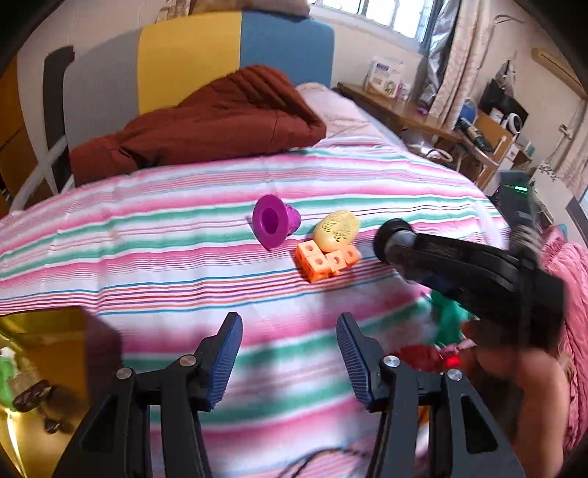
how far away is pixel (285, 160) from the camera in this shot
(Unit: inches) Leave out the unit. 13.8
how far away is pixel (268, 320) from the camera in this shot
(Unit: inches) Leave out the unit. 7.7
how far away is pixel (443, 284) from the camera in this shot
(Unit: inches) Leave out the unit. 6.8
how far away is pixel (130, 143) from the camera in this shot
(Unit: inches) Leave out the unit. 11.1
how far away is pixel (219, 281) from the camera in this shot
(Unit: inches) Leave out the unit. 8.3
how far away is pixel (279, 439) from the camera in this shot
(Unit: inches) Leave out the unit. 5.2
